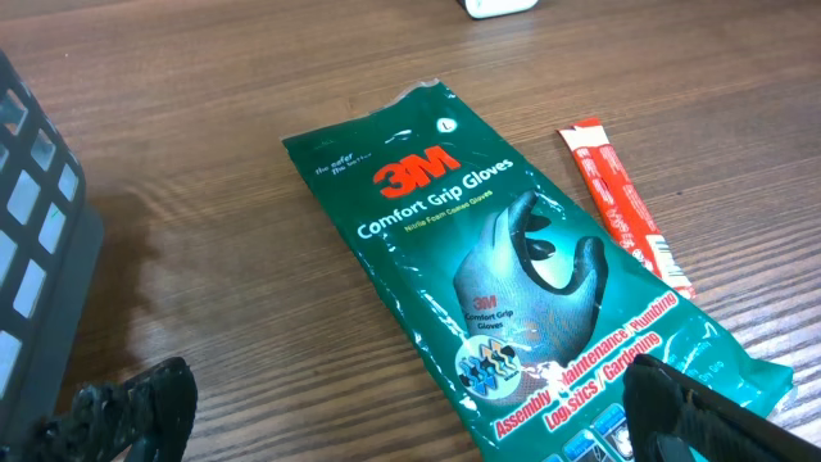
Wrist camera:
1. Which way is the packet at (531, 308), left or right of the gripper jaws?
right
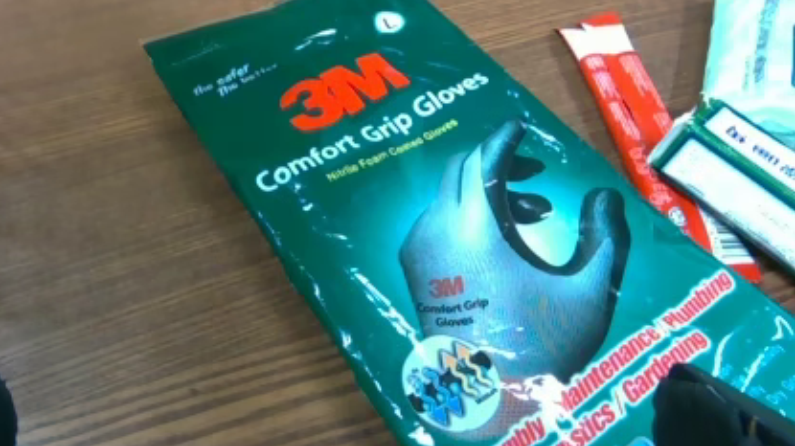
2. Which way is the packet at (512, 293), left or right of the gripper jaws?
right
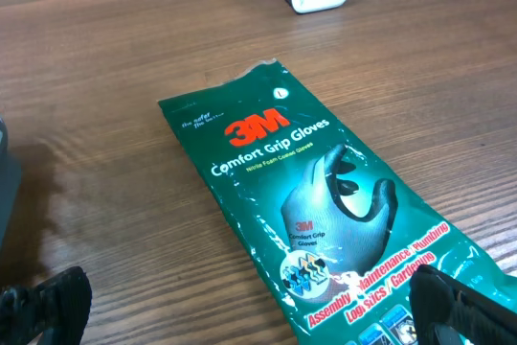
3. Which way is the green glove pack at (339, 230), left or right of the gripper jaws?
right
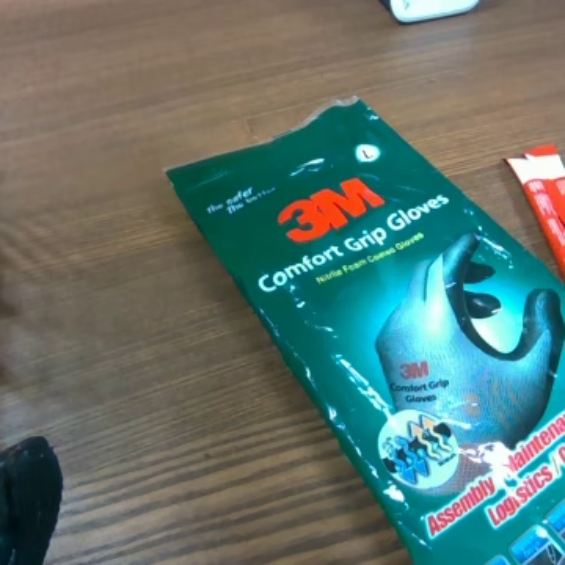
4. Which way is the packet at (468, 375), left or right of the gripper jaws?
right
